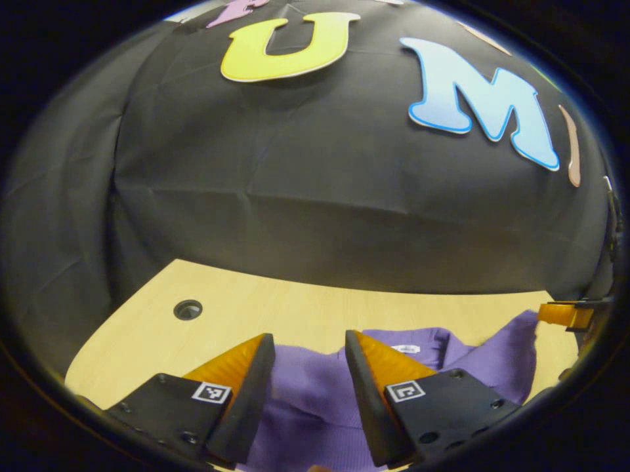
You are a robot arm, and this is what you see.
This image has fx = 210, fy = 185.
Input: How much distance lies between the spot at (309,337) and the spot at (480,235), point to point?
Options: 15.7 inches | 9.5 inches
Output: 15.7 inches
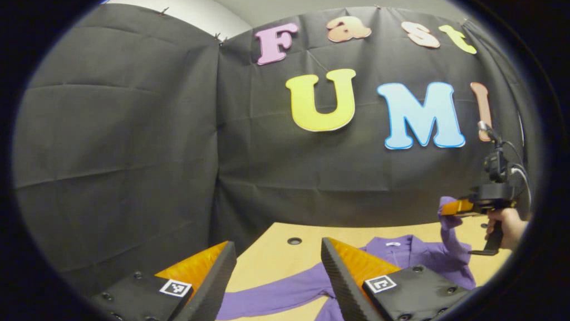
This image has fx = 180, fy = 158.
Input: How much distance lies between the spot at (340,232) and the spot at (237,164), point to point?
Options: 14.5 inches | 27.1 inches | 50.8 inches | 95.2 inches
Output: 27.1 inches
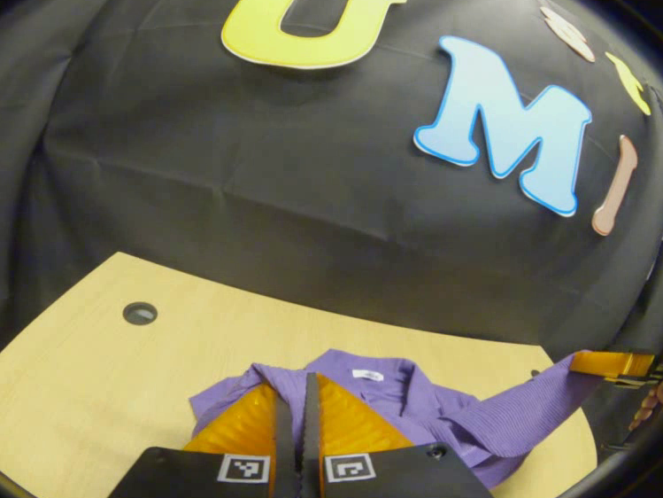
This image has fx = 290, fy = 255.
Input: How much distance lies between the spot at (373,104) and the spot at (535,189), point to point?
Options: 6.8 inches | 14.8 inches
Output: 14.8 inches
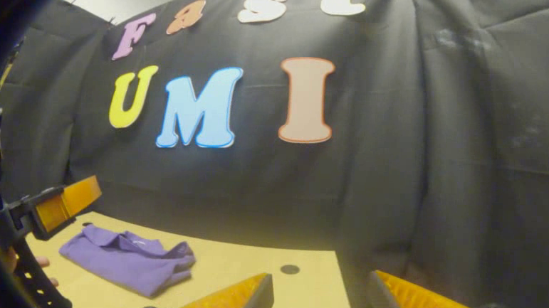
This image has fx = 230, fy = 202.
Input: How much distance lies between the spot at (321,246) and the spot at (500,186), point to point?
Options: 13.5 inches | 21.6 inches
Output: 21.6 inches
